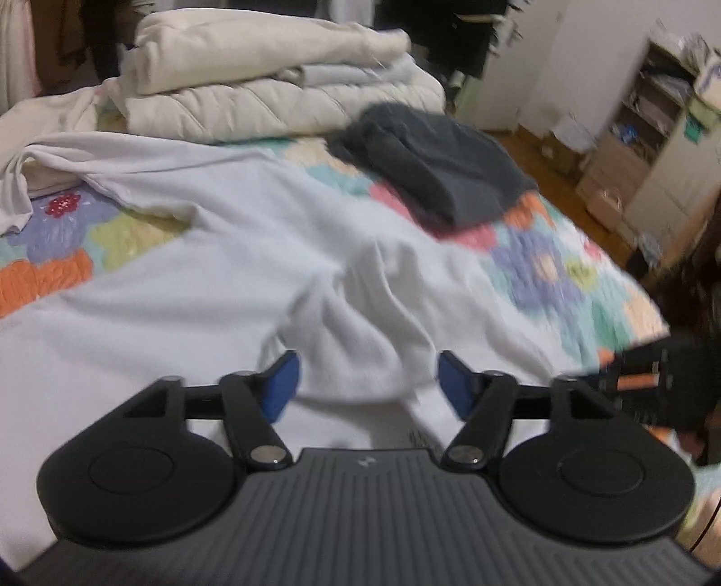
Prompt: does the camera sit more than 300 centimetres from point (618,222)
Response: No

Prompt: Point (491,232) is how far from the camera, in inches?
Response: Around 15.0 inches

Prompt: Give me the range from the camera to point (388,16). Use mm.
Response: Around 1028 millimetres

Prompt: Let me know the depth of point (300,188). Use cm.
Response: Around 31.5 centimetres

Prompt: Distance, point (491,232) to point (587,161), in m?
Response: Around 2.749 metres

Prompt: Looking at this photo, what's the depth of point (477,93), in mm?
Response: Around 2039 millimetres

